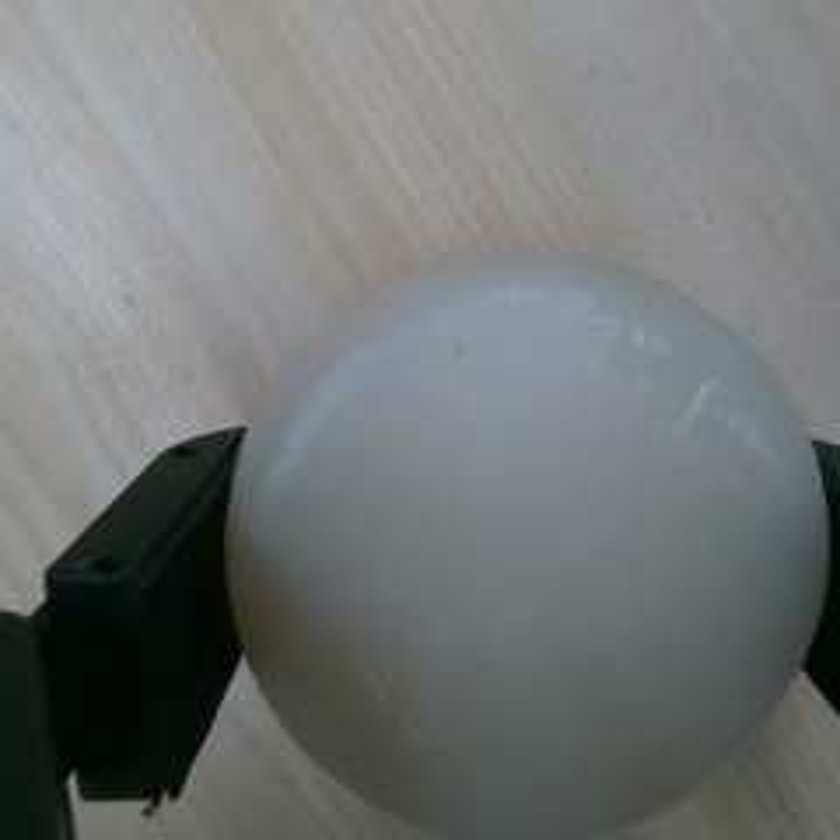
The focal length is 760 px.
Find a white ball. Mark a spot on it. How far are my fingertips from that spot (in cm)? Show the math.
Where the fingertips would meet: at (492, 478), depth: about 11.2 cm
White ball: at (530, 509), depth: about 7.1 cm
Ahead = object depth - fingertip depth = 7.1 - 11.2 = -4.1 cm
Right of the fingertips: about 0.0 cm
Down from the fingertips: about 0.0 cm
Straight-line distance = sqrt(ahead^2 + right^2 + down^2) = sqrt((-4.1)^2 + 0.0^2 + 0.0^2) = 4.1 cm
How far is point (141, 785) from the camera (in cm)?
7.0
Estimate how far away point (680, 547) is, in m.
0.07
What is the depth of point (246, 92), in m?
0.11
